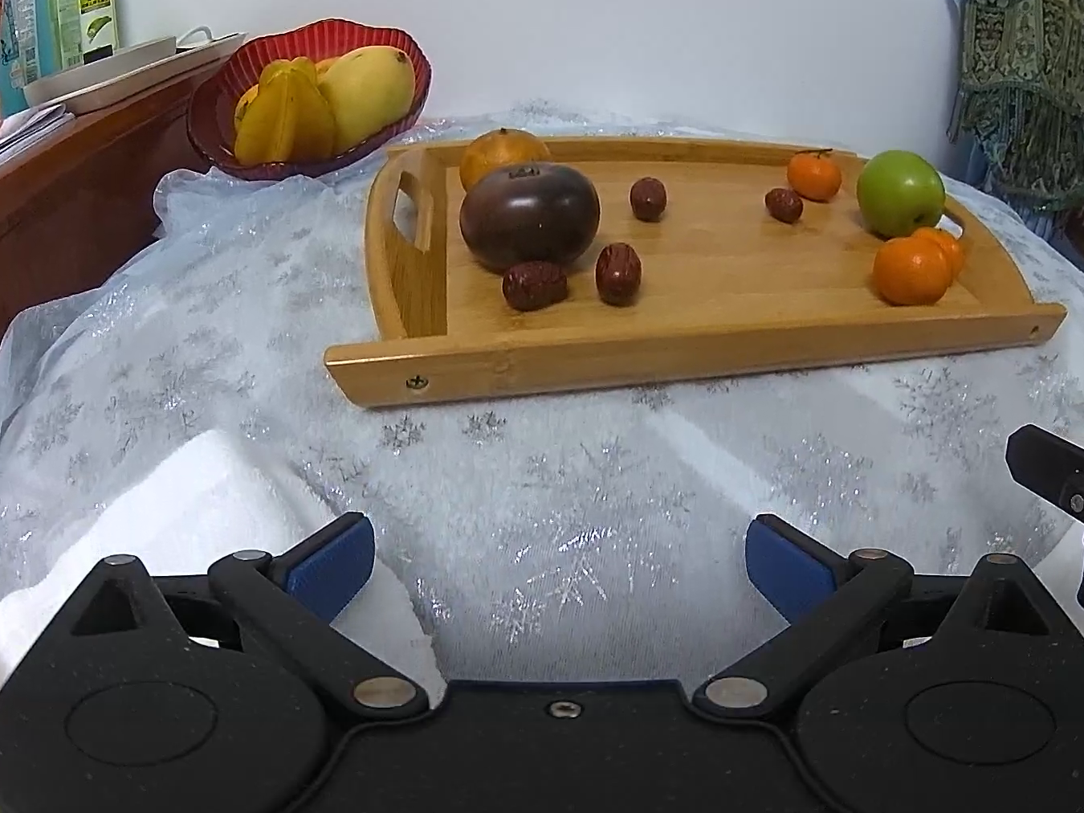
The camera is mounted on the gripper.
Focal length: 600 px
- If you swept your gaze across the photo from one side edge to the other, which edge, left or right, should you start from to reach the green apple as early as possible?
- right
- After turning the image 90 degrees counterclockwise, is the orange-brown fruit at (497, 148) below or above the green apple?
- below
